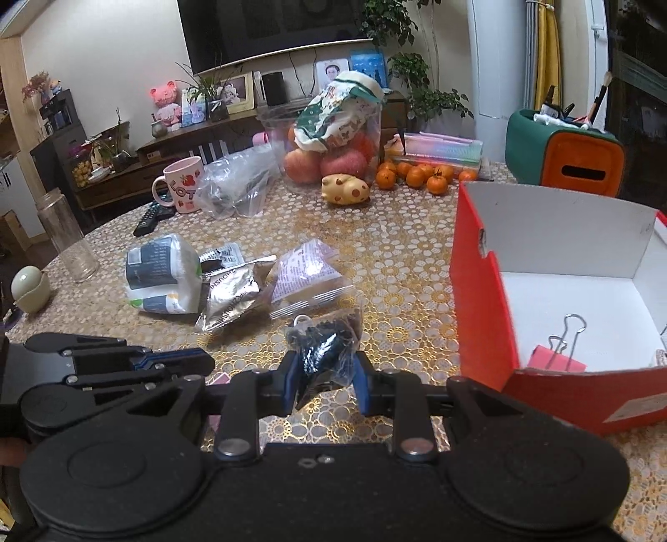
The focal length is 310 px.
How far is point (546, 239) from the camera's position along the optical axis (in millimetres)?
270

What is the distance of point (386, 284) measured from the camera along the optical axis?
1.079ft

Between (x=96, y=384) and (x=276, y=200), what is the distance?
450 millimetres

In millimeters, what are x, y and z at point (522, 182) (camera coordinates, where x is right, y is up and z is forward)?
(316, 166, 414)

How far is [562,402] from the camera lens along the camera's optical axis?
119 millimetres

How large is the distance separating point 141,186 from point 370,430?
2.17m

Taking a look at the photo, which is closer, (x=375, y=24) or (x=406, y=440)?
(x=406, y=440)

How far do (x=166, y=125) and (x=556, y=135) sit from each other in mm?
2205

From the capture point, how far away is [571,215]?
24.4cm

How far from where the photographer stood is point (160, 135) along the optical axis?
1698 millimetres

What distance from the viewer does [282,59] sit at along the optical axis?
1514 mm

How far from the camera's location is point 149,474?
4.2 centimetres

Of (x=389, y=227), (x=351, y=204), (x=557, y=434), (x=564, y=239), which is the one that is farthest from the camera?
(x=351, y=204)

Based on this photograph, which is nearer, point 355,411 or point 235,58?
point 355,411

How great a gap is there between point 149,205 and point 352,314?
0.70 meters

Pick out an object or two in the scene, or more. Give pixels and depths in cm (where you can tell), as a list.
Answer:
- binder clip [562,346]
- red box [479,317]: 19.0 cm

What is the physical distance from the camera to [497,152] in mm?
1363

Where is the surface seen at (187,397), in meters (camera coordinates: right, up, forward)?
(-0.039, -0.031, 0.076)
